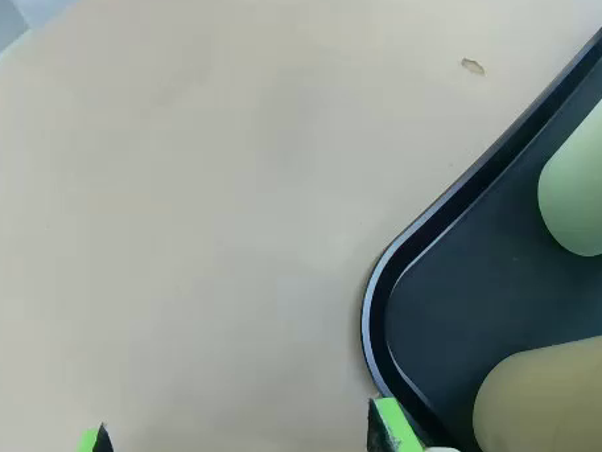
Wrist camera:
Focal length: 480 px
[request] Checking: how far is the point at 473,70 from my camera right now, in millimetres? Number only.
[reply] 273
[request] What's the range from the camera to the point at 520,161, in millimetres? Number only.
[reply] 257
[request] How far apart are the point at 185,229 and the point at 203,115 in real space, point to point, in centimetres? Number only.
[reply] 6.7
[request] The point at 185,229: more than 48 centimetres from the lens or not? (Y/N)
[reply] N.
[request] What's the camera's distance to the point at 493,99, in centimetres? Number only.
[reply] 26.9
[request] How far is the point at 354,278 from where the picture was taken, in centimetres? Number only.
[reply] 24.7
